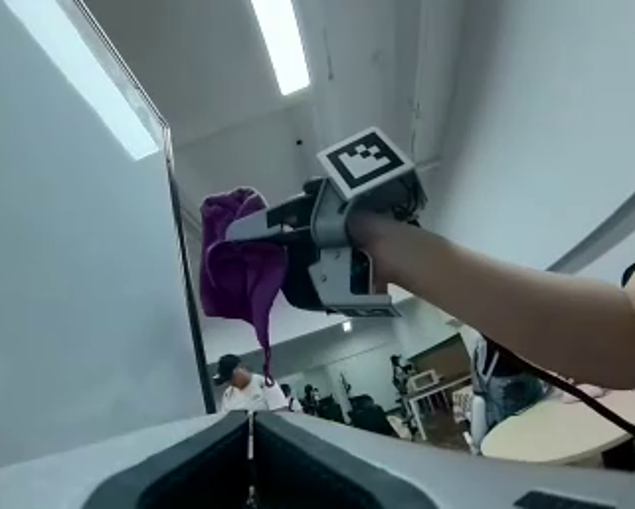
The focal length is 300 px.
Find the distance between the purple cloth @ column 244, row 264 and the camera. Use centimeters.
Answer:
28.9 centimeters
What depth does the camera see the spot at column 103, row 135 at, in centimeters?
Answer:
23.9 centimeters
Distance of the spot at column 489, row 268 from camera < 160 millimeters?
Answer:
no
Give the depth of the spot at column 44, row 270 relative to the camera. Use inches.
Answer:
5.0 inches
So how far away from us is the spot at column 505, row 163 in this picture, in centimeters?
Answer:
239.7 centimeters
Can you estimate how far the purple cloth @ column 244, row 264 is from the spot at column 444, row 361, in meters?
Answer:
4.823 meters
